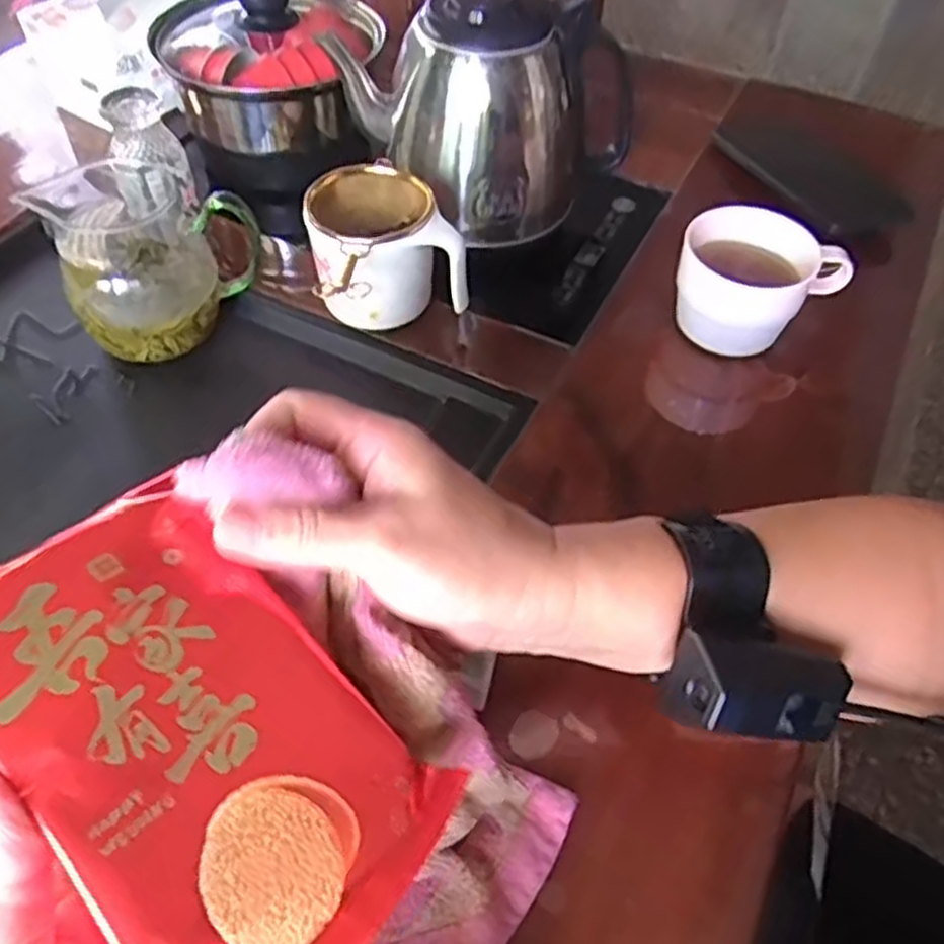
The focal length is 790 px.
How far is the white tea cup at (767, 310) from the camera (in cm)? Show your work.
Endpoints: (675, 274), (854, 274)
Physical size ~ 11.1 cm
Size in the image = 854 - 675 = 179 px
Distance from the camera = focal length * physical size / size in the image = 790 * 11.1 / 179 = 49.0 cm
